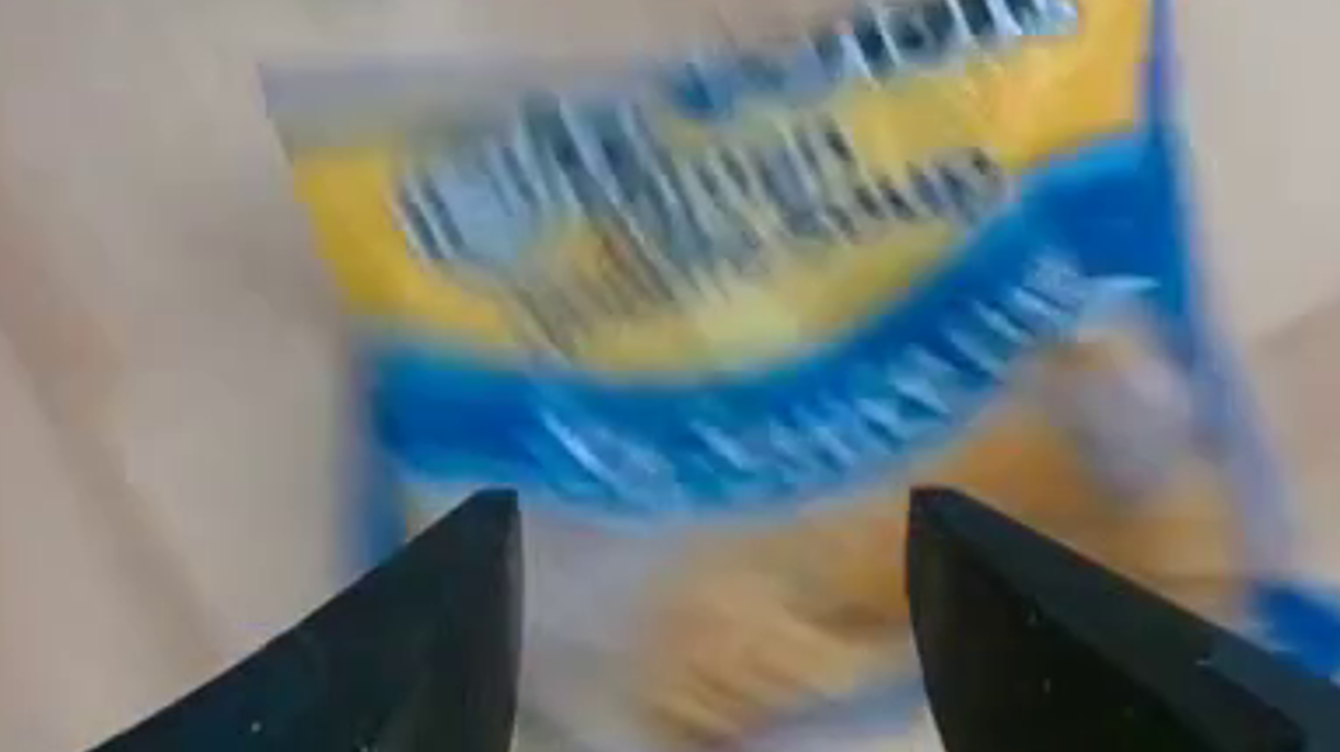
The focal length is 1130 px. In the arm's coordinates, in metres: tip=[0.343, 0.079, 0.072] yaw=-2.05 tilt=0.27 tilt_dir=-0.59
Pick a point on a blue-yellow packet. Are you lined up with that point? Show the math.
Blue-yellow packet: pixel (732, 330)
Spot straight below the gripper: (690, 450)
Gap right in the image ~ 0.006 m
Gap up in the image ~ 0.015 m
Image right, in the arm's axes = (cos(yaw), sin(yaw)) = (cos(-2.05), sin(-2.05)) = (-0.461, -0.887)
Image up, in the arm's axes = (-sin(yaw), cos(yaw)) = (0.887, -0.461)
Move = gap right * image right + gap up * image up = 0.006 * (-0.461, -0.887) + 0.015 * (0.887, -0.461) = (0.011, -0.012) m
New position = tip + move = (0.343, 0.079) + (0.011, -0.012) = (0.354, 0.067) m
Length of the move = sqrt(0.011**2 + (-0.012)**2) = 0.016 m
Lined up (within 0.02 m)? 0.016 < 0.02, so yes
